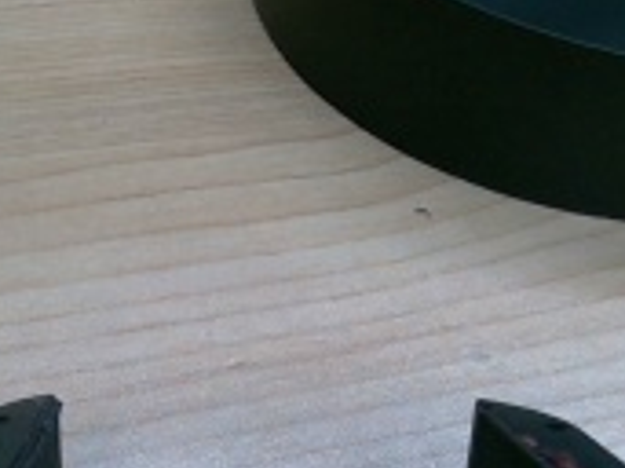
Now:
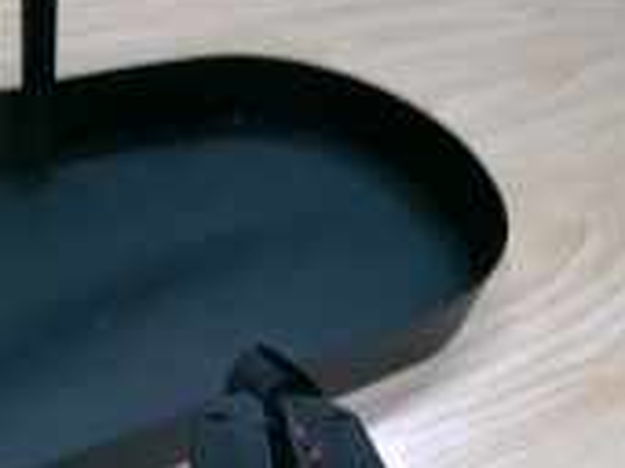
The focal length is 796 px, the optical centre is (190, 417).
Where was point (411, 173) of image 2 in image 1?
out of view
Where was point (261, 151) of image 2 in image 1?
out of view
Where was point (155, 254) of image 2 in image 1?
out of view
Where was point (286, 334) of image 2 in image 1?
out of view
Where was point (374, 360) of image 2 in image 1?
out of view
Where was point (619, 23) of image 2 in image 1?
out of view
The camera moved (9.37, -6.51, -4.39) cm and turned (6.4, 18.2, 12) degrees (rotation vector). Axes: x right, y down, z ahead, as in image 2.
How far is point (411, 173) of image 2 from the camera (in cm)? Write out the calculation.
Match in image 1: out of view, so can't triangulate
Depth by eye ≈ 33.6 cm
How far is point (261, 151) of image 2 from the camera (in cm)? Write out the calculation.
Match in image 1: out of view, so can't triangulate
Depth by eye ≈ 33.7 cm
